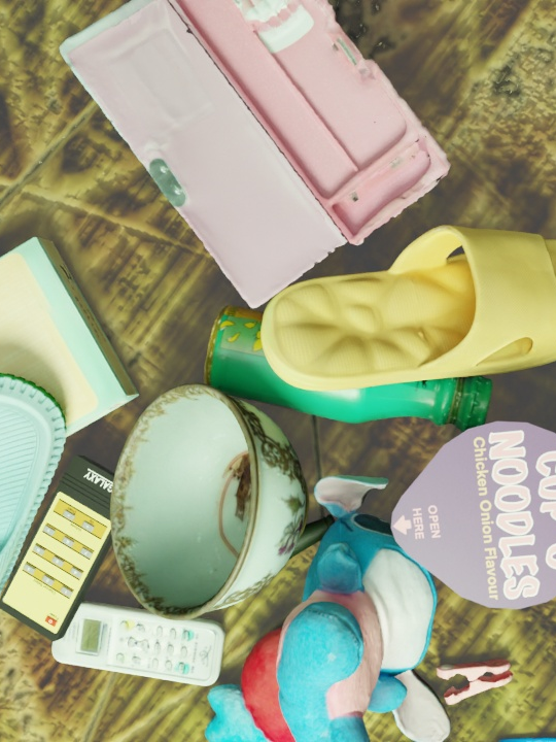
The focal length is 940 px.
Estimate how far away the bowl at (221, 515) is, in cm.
67.5
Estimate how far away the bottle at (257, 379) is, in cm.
70.5
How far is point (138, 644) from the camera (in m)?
0.730
